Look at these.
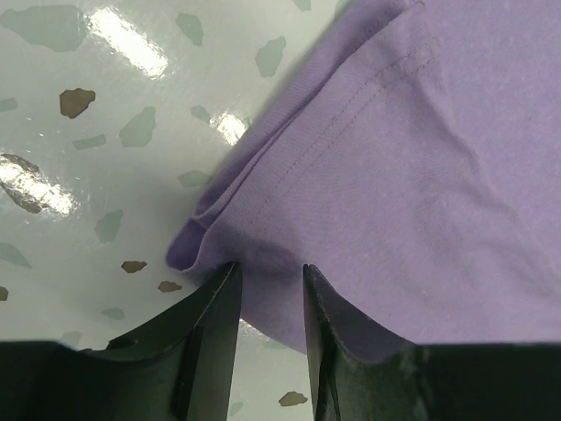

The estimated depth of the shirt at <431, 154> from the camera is 16.0 cm.
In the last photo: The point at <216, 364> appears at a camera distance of 9.4 cm.
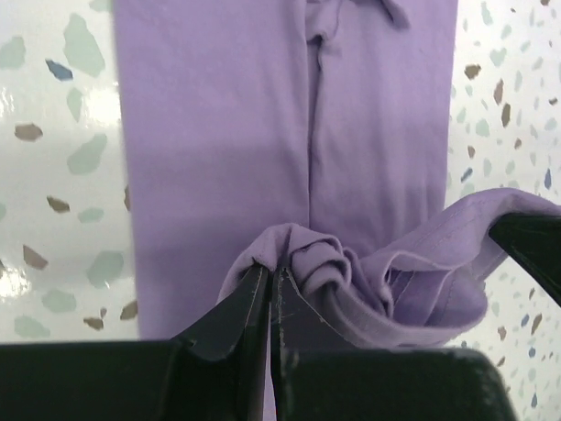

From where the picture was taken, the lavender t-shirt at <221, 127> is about 20.0 cm away.
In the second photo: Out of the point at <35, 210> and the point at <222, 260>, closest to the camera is the point at <35, 210>.
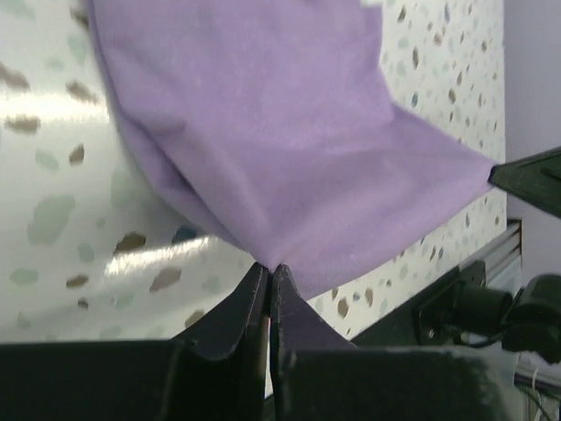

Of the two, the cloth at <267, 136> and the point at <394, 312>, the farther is the point at <394, 312>.
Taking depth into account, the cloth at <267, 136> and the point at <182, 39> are 7.7 cm apart.
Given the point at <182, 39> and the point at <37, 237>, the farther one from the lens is the point at <182, 39>.
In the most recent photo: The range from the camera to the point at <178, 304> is 22.3 cm.
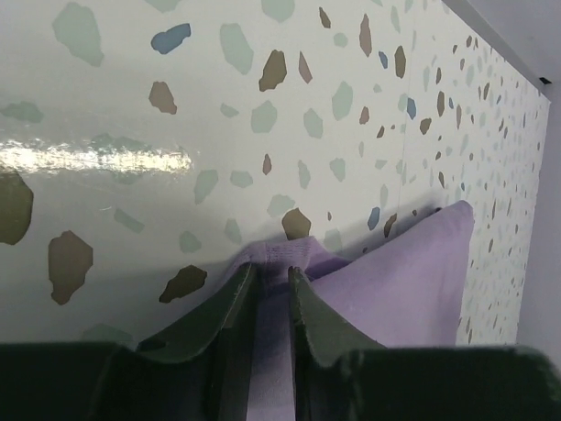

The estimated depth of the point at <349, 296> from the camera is 18.7 cm.
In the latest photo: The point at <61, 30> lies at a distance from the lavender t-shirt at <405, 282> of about 20.9 cm.
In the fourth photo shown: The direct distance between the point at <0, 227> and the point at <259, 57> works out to 10.5 cm.
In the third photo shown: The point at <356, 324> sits 34.1 cm from the camera.
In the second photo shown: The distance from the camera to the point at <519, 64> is 30.9 cm.
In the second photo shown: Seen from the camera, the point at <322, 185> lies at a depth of 23.1 cm.
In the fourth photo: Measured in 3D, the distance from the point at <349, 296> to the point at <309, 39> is 12.8 cm.
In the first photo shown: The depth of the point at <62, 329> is 13.8 cm.
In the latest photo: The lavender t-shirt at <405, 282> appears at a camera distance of 22.3 cm.
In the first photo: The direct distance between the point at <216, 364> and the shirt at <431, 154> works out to 12.7 cm.
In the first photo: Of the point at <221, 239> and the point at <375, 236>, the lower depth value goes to the point at <221, 239>.
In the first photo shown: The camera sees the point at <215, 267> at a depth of 14.9 cm.
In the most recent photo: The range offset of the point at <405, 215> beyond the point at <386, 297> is 4.0 cm.
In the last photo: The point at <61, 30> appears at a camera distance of 9.6 cm.
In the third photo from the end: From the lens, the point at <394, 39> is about 24.1 cm away.
